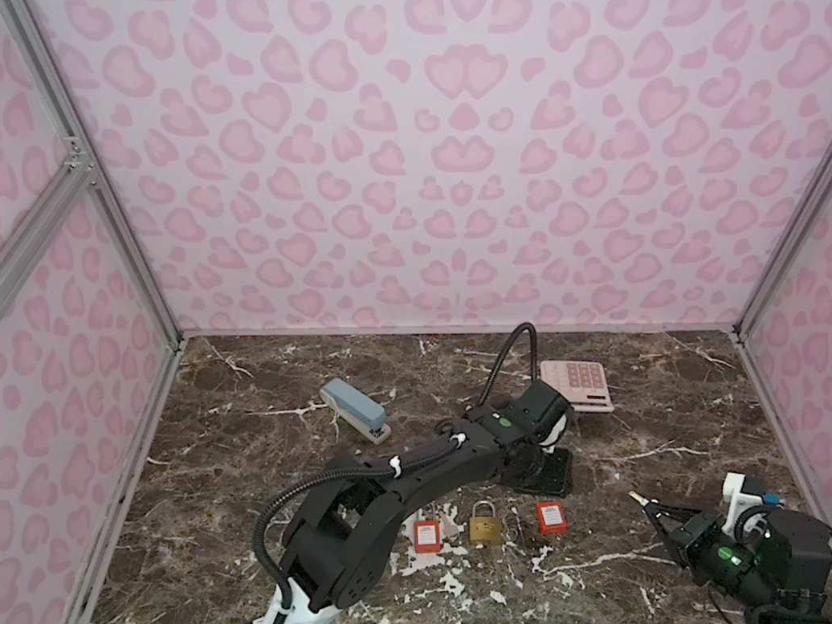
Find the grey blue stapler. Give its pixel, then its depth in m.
(362, 413), 1.033 m
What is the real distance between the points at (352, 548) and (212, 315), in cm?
83.1
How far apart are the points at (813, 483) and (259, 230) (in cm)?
108.1
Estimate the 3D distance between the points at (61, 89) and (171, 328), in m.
0.48
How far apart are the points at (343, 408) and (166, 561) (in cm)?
37.0
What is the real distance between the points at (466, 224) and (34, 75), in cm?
68.0
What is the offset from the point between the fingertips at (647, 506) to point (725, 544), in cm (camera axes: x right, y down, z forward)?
5.3, 2.4, -10.4
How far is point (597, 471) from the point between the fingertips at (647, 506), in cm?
21.3
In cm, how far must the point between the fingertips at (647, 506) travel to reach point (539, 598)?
21.3
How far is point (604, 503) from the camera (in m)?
0.98
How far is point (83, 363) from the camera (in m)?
0.98
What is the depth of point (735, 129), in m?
0.95
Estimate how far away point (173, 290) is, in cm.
118.9
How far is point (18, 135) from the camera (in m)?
0.82
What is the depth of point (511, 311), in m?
1.23
